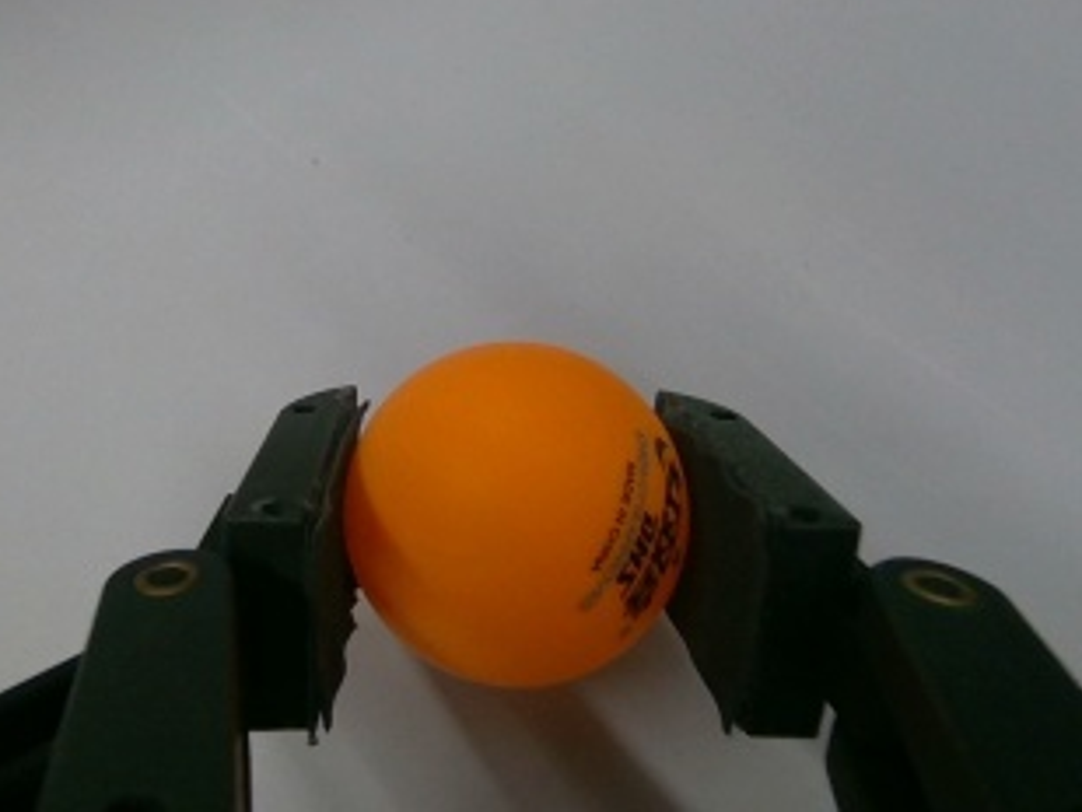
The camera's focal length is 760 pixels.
the orange ball grasp width: 3.3cm.
